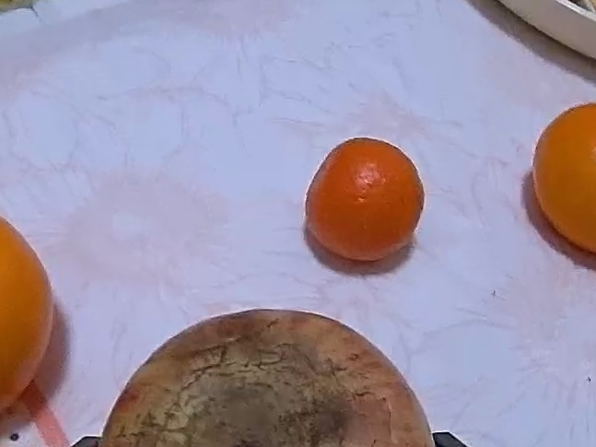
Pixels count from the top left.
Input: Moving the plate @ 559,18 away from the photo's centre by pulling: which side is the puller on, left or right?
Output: Right
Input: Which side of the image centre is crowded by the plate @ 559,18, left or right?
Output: Right
